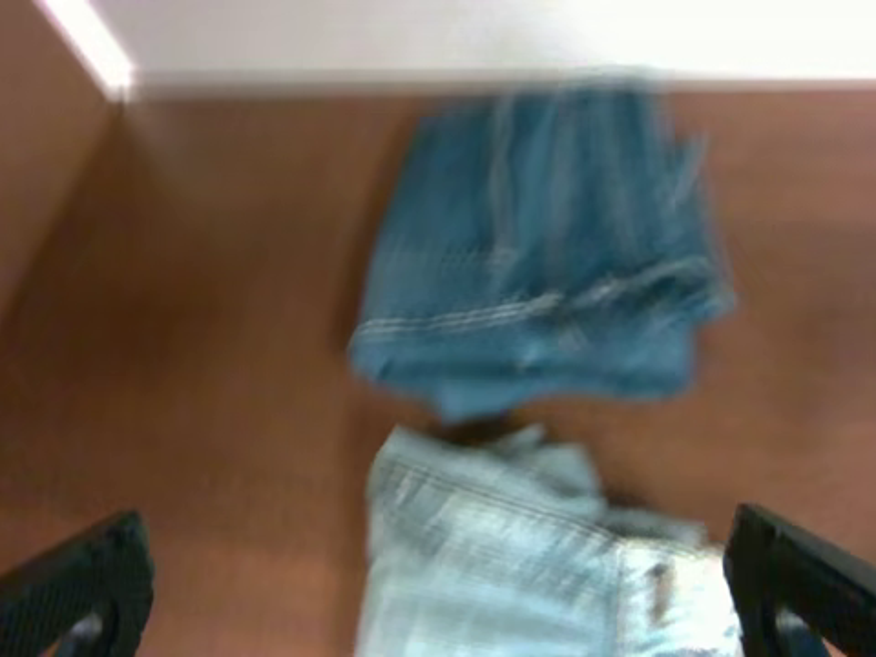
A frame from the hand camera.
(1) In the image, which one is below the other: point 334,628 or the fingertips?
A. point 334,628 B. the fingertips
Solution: A.
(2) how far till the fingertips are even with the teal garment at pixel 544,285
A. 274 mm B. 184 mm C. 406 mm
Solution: A.
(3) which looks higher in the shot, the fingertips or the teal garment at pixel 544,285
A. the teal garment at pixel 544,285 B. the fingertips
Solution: A.
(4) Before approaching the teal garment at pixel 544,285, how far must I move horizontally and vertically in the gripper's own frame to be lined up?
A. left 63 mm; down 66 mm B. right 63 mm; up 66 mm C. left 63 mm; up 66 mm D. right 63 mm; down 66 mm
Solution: D.
